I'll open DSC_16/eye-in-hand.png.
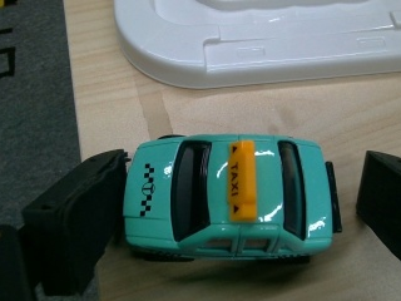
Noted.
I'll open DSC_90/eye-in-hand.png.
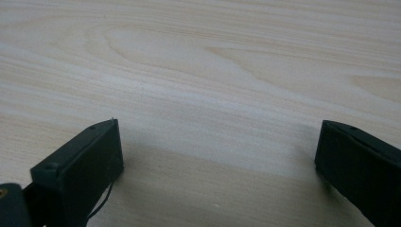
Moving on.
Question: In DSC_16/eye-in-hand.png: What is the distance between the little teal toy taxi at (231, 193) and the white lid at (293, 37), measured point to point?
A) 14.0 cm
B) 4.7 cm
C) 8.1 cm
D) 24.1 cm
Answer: C

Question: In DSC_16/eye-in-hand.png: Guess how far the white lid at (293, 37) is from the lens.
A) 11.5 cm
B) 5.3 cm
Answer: A

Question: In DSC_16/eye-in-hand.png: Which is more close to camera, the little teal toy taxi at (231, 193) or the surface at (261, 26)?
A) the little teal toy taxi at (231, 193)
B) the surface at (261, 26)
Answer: A

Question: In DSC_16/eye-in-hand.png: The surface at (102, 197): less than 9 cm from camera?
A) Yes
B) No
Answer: A

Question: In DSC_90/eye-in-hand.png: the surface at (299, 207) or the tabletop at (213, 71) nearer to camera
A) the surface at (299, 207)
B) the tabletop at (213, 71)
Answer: A

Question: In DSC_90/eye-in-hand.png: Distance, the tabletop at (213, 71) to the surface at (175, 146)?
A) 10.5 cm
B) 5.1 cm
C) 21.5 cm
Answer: B

